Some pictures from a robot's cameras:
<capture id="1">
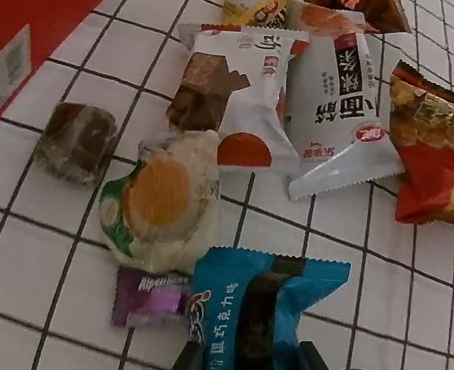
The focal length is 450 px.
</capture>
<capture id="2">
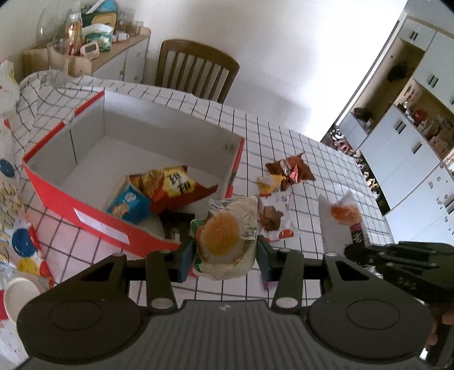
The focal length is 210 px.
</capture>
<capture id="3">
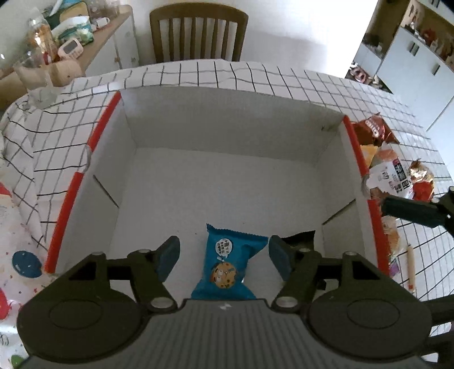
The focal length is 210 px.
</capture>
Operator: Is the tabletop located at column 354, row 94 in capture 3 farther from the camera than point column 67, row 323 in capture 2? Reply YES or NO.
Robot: YES
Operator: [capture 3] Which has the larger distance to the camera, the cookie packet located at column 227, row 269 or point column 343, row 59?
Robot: Point column 343, row 59
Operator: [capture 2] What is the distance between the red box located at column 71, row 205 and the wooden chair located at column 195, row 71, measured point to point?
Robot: 105.4 cm
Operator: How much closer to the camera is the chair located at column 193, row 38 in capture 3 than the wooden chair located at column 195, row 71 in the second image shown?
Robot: 20.7 cm
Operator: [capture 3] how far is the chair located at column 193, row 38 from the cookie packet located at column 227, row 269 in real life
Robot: 102.1 cm
